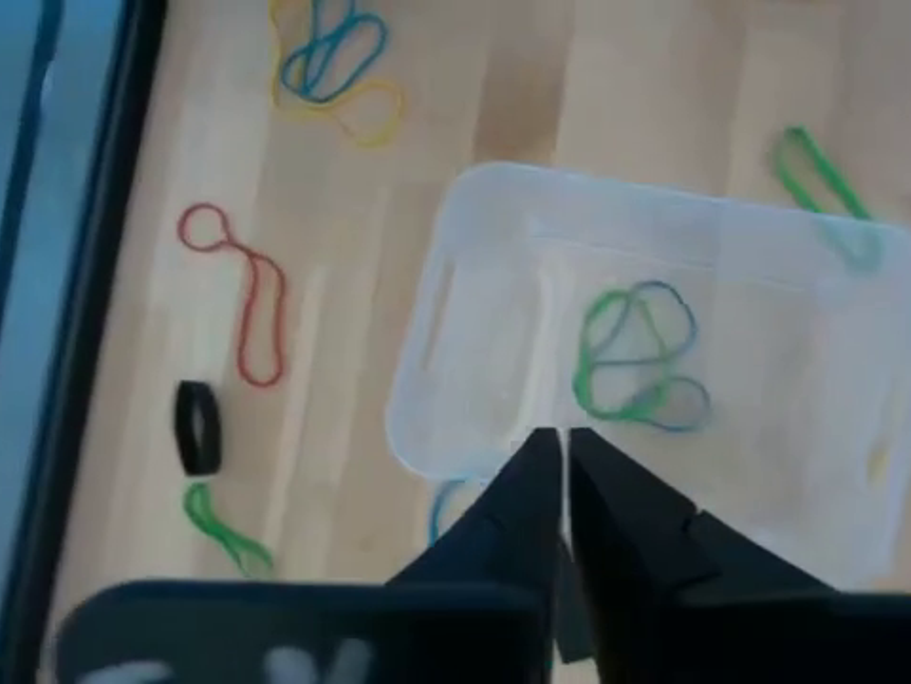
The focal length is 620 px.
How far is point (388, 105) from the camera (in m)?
0.37
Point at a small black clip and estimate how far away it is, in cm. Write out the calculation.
Location: (196, 407)
Endpoints: (197, 382), (197, 475)
Apparent size = 475 - 382 = 93 px
True size ≈ 5.5 cm
Depth = focal length × true size / apparent size = 620 × 5.5 / 93 = 36.7 cm
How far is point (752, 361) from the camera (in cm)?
30.3
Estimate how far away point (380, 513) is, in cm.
34.5
